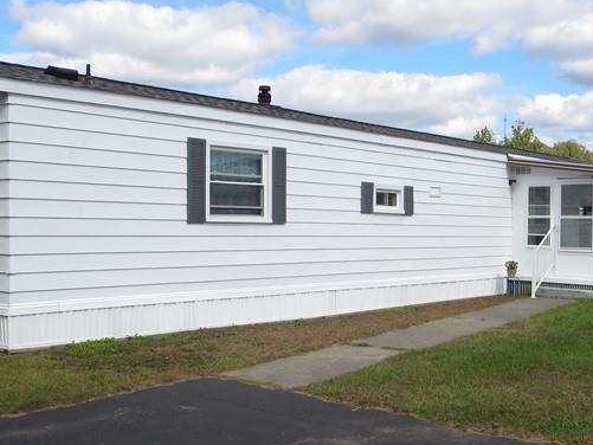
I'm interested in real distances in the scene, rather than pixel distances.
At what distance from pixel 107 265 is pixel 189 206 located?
1.51m

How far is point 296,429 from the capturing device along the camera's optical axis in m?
6.18

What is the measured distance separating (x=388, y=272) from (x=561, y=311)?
3.16 m

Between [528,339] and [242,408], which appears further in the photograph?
[528,339]

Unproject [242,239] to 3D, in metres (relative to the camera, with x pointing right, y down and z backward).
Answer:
(-0.79, 0.26, -11.99)

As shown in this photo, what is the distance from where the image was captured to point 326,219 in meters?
13.4

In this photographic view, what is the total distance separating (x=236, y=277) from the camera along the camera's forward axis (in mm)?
11936

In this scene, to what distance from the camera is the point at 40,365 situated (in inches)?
343

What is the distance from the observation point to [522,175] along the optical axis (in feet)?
57.3

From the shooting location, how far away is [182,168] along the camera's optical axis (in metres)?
11.2

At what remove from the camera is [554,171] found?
16.6 metres

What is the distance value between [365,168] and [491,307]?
3.47 metres

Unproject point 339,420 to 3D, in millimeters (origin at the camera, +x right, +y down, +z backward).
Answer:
(347, 1602, -6411)

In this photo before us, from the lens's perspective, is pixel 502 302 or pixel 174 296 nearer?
pixel 174 296

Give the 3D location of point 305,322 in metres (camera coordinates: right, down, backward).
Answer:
(0.16, 1.57, -12.55)

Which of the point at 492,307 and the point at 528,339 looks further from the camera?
the point at 492,307

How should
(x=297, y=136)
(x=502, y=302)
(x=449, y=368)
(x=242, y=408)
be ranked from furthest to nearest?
(x=502, y=302) > (x=297, y=136) > (x=449, y=368) > (x=242, y=408)

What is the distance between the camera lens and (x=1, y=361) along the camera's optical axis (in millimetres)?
8901

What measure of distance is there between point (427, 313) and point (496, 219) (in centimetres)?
423

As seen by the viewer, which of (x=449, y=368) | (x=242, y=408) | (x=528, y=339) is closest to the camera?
(x=242, y=408)

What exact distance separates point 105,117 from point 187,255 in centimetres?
217

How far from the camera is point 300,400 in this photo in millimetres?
7153

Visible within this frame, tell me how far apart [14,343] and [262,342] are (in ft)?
9.69
